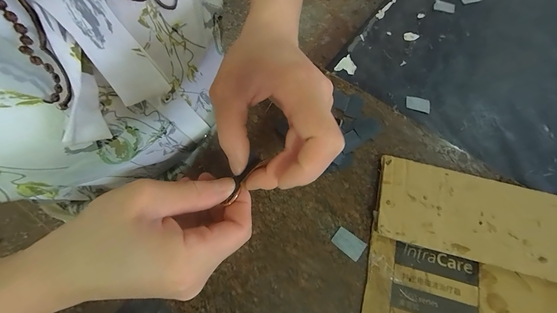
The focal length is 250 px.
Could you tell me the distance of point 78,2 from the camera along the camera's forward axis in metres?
0.13

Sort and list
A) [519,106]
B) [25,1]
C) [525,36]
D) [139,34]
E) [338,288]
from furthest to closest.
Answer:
[525,36], [519,106], [338,288], [139,34], [25,1]

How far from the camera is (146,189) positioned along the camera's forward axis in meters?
0.14

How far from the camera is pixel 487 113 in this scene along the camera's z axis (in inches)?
12.25

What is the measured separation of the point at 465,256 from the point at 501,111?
8.03 inches

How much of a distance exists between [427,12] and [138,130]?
417 millimetres

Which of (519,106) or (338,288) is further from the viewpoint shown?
(519,106)

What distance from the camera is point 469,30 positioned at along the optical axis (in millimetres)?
354

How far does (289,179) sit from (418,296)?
0.588 ft

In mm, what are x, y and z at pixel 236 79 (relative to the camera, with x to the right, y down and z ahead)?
(-26, -49, 159)

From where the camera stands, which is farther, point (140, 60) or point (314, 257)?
point (314, 257)

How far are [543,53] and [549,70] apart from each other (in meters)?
0.03

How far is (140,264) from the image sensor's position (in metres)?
0.12

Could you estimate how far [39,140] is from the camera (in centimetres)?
15.7

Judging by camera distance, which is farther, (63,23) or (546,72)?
(546,72)

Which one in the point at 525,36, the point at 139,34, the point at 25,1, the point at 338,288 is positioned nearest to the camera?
the point at 25,1

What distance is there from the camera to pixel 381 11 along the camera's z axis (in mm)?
367

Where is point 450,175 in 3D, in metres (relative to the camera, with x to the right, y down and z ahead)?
(0.174, 0.019, 0.253)

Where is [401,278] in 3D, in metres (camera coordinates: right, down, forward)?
(0.111, 0.110, 0.226)

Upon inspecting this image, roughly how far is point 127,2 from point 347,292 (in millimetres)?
280

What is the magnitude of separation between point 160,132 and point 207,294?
0.16 m

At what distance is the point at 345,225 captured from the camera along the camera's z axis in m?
0.25

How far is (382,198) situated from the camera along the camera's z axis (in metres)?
0.24
